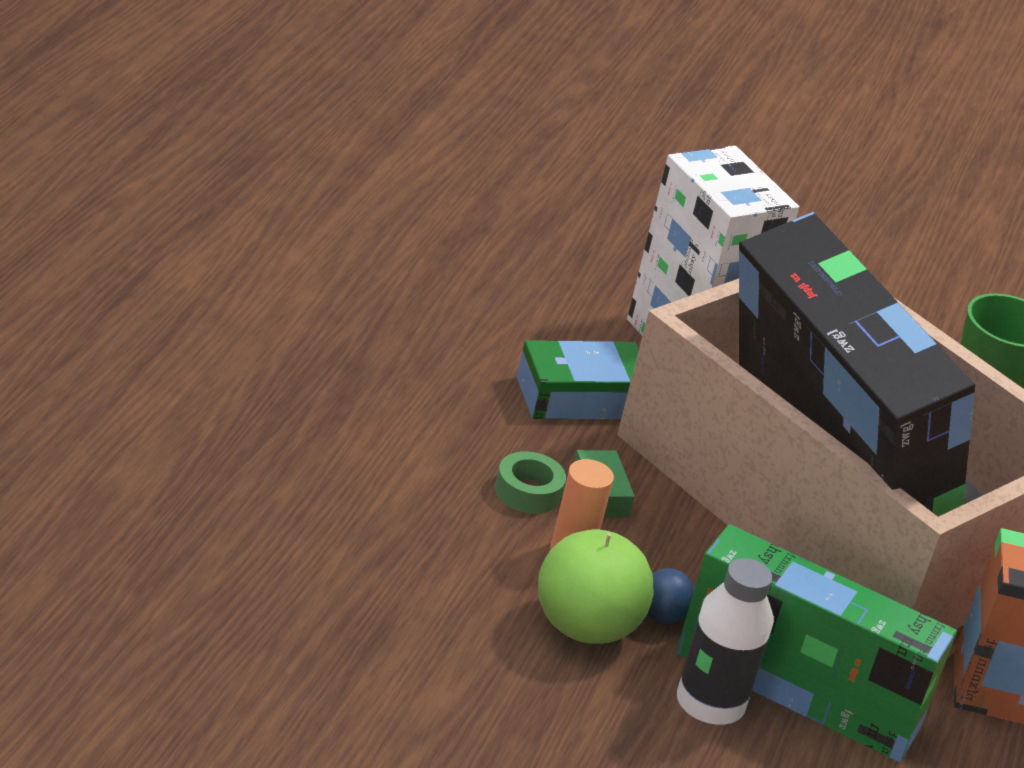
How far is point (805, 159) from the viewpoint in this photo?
236.0 cm

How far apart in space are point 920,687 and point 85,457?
0.62 meters

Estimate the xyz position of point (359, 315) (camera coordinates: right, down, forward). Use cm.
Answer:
(-12.5, -5.6, 201.1)

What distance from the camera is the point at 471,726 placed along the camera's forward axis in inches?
64.70

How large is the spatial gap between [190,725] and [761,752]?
0.39 m

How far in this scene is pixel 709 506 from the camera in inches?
74.08

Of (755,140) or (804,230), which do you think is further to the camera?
(755,140)

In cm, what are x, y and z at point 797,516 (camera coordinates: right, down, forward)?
(21.0, 9.8, 181.1)

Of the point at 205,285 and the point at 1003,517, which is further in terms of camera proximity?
the point at 205,285

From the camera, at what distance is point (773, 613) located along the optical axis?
168.2 cm

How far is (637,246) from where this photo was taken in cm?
217.6

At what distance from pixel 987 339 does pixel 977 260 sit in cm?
31.1

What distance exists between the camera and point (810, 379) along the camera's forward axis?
5.897ft

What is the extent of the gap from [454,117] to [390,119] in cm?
6.4

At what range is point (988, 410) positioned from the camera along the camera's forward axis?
74.46 inches

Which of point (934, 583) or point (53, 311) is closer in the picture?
point (934, 583)

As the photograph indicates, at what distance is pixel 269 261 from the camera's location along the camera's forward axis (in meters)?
2.05

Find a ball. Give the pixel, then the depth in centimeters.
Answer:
(670,596), 173.9 centimeters
